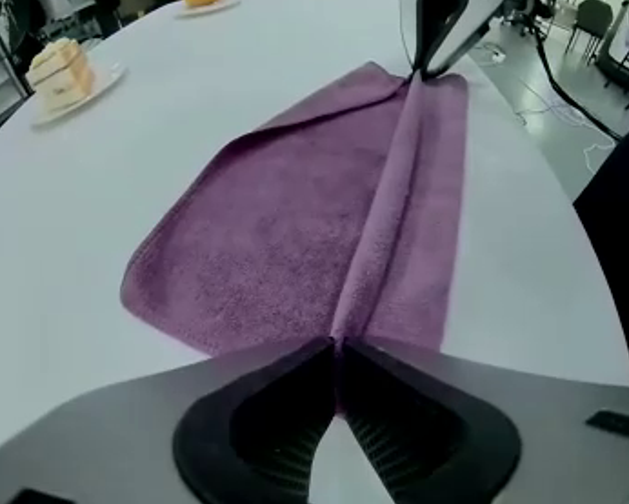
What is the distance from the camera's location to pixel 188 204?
0.542 feet

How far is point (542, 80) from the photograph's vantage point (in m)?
1.657

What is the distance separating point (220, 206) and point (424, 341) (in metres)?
0.138

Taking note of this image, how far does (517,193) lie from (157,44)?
52.2 cm

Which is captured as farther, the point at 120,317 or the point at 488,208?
the point at 488,208

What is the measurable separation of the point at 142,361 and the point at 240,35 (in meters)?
0.416

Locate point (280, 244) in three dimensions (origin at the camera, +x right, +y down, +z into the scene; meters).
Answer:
(-0.018, -0.004, 0.148)

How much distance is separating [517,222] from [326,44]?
0.305 meters

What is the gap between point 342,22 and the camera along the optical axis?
33.3cm

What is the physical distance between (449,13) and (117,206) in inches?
13.39

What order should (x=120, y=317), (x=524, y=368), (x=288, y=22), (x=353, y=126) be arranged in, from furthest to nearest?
1. (x=288, y=22)
2. (x=353, y=126)
3. (x=120, y=317)
4. (x=524, y=368)

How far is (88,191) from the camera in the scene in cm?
17.9

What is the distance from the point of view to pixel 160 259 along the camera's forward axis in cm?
14.8

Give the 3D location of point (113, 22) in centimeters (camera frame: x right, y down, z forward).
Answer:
(-241.5, -247.2, 208.4)

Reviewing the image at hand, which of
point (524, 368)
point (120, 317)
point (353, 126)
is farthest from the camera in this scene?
point (353, 126)

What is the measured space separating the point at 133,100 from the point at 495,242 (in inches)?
14.07

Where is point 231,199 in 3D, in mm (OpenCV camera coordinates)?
(-52, -32, 165)

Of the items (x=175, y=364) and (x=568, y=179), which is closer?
(x=175, y=364)

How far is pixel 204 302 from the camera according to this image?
0.136m

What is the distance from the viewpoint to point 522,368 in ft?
0.365

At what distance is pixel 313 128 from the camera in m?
0.194

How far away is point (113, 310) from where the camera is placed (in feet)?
0.448

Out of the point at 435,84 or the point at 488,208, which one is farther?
the point at 435,84
